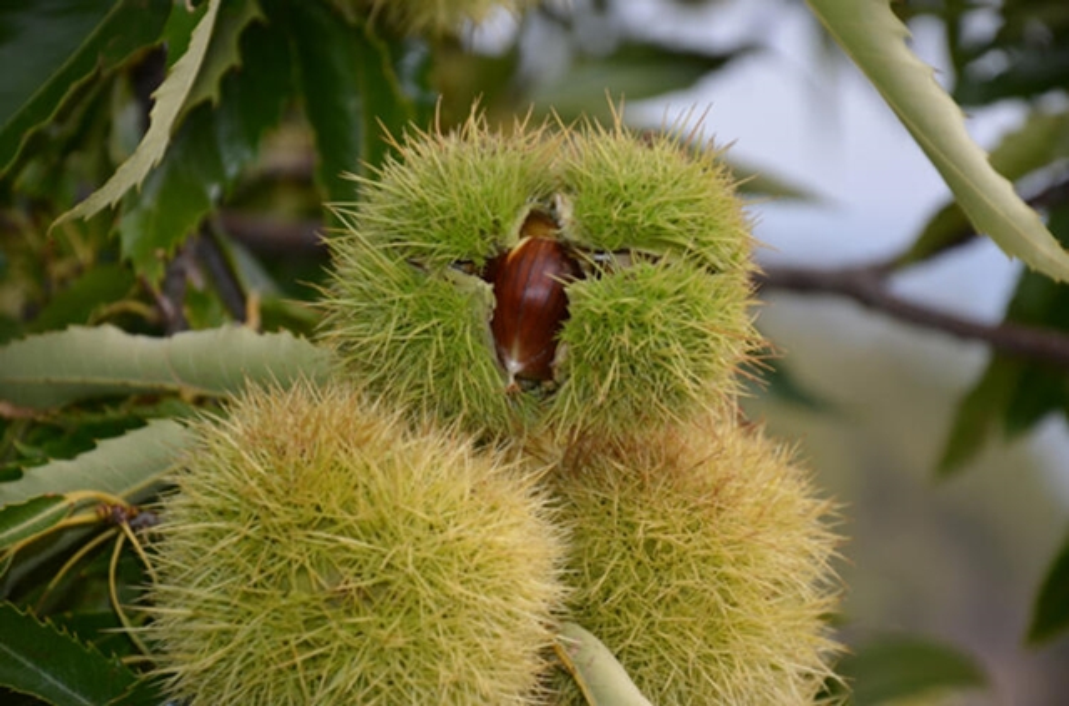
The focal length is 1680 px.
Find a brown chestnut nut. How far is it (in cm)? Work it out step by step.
Pixel: (530, 301)
Edges: (513, 388), (540, 214)
Apparent size = √((540 - 513)² + (388 - 214)²) = 176 px
Actual size ≈ 2.9 cm
Depth = focal length · actual size / apparent size = 1680 · 2.9 / 176 = 27.7 cm
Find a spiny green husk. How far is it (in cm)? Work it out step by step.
Pixel: (617, 309)
Edges: (336, 272), (747, 282)
Apparent size = √((747 - 336)² + (282 - 272)²) = 411 px
Actual size ≈ 6.7 cm
Depth = focal length · actual size / apparent size = 1680 · 6.7 / 411 = 27.4 cm
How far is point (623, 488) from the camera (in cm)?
28.1
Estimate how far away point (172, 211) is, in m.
0.348
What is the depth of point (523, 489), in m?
0.263
